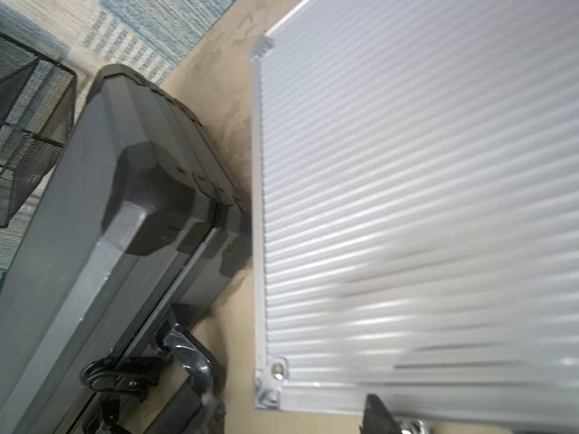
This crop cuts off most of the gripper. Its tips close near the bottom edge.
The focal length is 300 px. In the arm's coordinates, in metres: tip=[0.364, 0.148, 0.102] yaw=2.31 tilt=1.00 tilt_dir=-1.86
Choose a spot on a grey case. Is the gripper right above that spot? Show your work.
Grey case: at (134, 245)
Going straight down, the gripper lands at: (341, 404)
Error right in the image ~ -0.118 m
Error up in the image ~ 0.075 m
Image right, in the arm's axes = (cos(yaw), sin(yaw)) = (cos(2.31), sin(2.31)) = (-0.674, 0.739)
Image up, in the arm's axes = (-sin(yaw), cos(yaw)) = (-0.739, -0.674)
Move = error right * image right + error up * image up = -0.118 * (-0.674, 0.739) + 0.075 * (-0.739, -0.674) = (0.024, -0.138) m
New position = tip + move = (0.364, 0.148) + (0.024, -0.138) = (0.388, 0.010) m
Distance to move = sqrt(0.024**2 + (-0.138)**2) = 0.140 m
Lined up (within 0.02 m)? 0.140 >= 0.02, so no
